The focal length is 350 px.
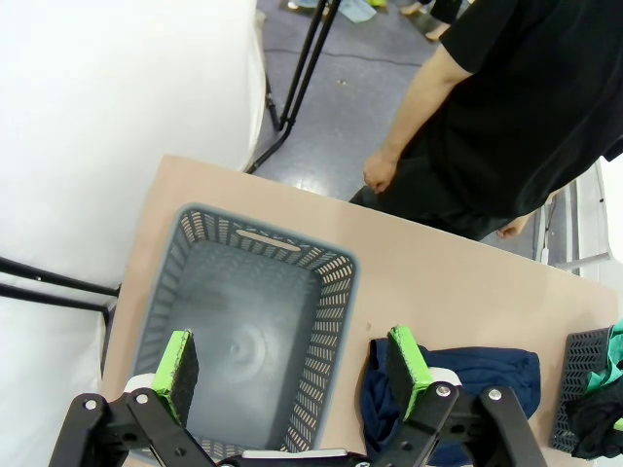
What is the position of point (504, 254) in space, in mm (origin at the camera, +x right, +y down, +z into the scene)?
(386, 38, 633)

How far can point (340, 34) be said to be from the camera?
73.07 inches

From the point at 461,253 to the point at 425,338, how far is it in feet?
0.561

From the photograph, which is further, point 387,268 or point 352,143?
point 352,143

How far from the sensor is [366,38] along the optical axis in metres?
1.897

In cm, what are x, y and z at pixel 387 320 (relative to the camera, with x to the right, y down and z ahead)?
(12.2, 13.5, 54.3)

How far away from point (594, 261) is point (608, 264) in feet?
3.016

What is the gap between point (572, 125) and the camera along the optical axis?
42.8 centimetres

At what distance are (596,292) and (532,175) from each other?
1.504 ft

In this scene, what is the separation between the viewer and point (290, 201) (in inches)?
21.64

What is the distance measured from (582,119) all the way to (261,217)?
21.16 inches

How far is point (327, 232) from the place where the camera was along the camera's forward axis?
0.553m

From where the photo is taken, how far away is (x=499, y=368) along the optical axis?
21.52 inches

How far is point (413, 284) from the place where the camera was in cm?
56.9

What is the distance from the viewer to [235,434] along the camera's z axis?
444 millimetres

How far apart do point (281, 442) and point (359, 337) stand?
0.658 ft

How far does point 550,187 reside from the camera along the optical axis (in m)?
0.585

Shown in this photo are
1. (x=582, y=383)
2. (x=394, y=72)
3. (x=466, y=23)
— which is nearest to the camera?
(x=466, y=23)

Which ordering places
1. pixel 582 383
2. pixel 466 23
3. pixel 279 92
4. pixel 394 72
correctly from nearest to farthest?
pixel 466 23
pixel 582 383
pixel 279 92
pixel 394 72

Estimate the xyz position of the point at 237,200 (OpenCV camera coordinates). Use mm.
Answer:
(-113, -53, 528)

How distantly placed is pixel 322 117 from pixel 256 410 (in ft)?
4.837

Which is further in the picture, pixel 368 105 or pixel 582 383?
pixel 368 105
